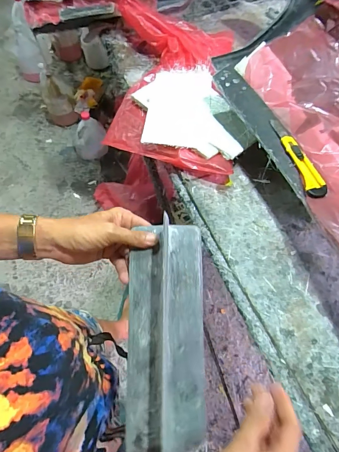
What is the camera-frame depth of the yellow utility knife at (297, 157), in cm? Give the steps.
Edges: (277, 120), (317, 198)
Physical size across the line of sight ≈ 17.2 cm
Apparent size = √((317 - 277)² + (198 - 120)²) = 88 px
Focal length ≈ 320 px
Distance from the camera = focal length × physical size / apparent size = 320 × 17.2 / 88 = 62.5 cm
